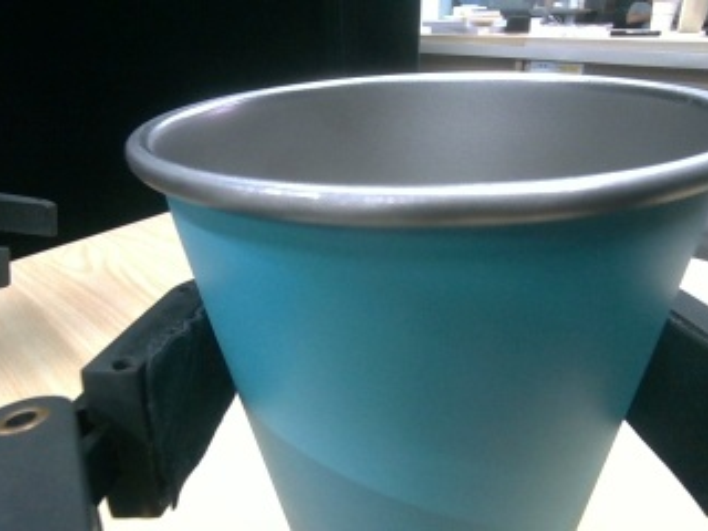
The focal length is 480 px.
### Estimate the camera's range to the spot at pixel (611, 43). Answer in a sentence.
From the viewpoint of this photo, the spot at pixel (611, 43) is 1.29m away.

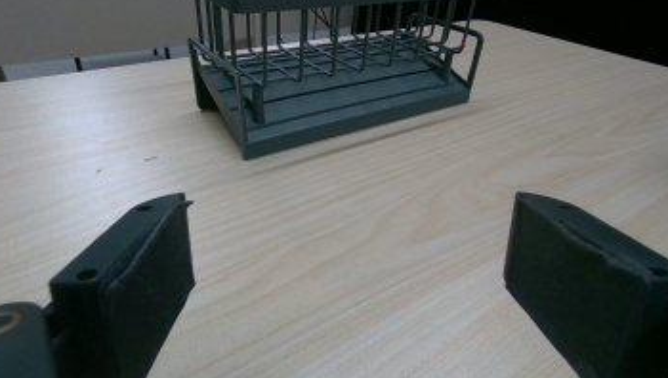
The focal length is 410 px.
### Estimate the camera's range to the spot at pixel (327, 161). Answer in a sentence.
From the viewpoint of this photo, the spot at pixel (327, 161) is 0.30m away.

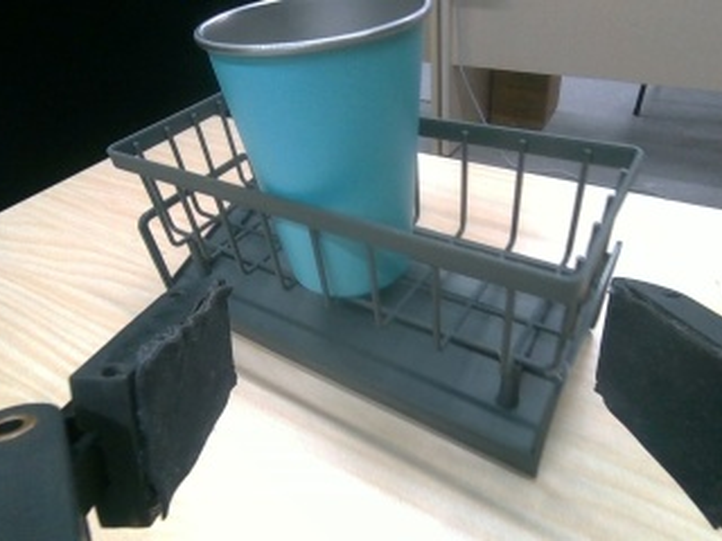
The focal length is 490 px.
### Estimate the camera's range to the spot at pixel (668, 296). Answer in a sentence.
From the viewpoint of this photo, the spot at pixel (668, 296) is 0.08m away.

